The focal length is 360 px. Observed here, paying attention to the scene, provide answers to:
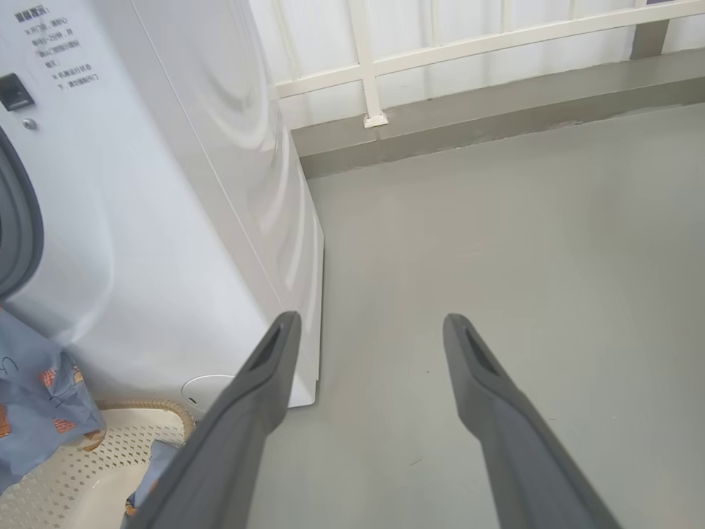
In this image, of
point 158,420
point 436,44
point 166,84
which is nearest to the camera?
point 166,84

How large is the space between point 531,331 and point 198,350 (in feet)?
1.46

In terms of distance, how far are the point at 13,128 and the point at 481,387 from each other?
1.152ft

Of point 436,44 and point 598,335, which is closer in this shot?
point 598,335

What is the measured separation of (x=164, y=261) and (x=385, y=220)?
1.809ft

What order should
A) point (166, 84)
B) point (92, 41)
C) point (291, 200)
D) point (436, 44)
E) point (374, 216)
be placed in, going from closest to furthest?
point (92, 41)
point (166, 84)
point (291, 200)
point (374, 216)
point (436, 44)

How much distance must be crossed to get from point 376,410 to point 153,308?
30.2 centimetres

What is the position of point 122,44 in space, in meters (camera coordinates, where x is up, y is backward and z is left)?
(0.139, -0.227, 0.145)

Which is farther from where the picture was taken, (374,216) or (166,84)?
(374,216)

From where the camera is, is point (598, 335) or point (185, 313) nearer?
point (185, 313)

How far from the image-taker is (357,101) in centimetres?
108.0

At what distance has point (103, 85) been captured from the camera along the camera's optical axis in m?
0.23

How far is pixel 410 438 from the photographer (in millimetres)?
452

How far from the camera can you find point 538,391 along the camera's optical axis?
0.46m

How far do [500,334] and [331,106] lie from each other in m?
0.84

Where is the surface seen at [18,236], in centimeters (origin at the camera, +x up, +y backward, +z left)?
(2.5, -32.0, 29.6)

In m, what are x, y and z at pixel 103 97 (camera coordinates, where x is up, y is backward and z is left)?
(0.109, -0.236, 0.162)

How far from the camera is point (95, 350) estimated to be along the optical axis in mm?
399

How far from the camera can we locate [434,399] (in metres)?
0.48

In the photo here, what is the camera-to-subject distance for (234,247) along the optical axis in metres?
0.34

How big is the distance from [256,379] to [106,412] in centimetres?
49.1

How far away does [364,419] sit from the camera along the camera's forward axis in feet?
1.59

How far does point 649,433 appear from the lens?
39.3 centimetres
